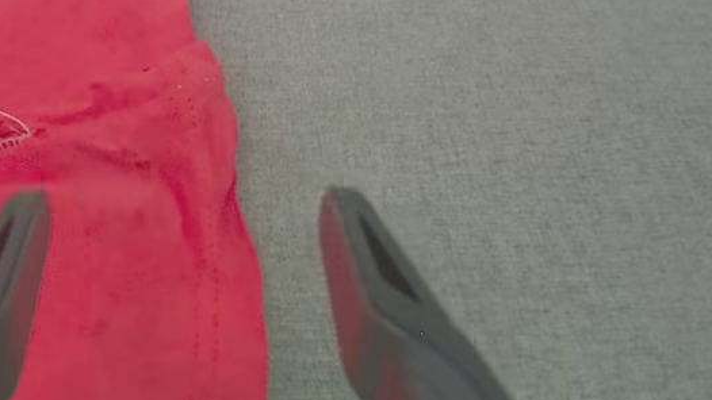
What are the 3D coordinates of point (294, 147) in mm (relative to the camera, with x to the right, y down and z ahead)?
(-19, -17, 221)

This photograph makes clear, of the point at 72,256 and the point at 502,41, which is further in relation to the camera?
the point at 502,41

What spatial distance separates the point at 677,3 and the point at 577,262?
0.458 ft

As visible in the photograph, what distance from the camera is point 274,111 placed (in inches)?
9.02

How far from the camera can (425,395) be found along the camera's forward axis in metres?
0.081

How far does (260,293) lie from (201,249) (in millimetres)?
19

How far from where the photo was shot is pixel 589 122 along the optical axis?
24.3cm

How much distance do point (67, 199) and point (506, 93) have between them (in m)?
0.152

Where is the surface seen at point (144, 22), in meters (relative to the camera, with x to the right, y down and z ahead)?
(-0.073, -0.062, 0.222)

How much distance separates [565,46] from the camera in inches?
10.48

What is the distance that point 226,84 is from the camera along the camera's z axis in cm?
23.3

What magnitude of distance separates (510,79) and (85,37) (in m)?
0.150

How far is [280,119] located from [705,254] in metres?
0.124

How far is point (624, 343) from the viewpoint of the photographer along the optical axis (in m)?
0.198

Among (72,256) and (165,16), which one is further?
(165,16)

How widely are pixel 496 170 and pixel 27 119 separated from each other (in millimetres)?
147

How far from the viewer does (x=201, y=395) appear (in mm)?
161

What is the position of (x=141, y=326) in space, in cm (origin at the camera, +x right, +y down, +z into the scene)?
(-5.3, 3.3, 16.8)

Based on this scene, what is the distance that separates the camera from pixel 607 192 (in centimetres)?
22.6

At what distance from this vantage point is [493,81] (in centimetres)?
25.0
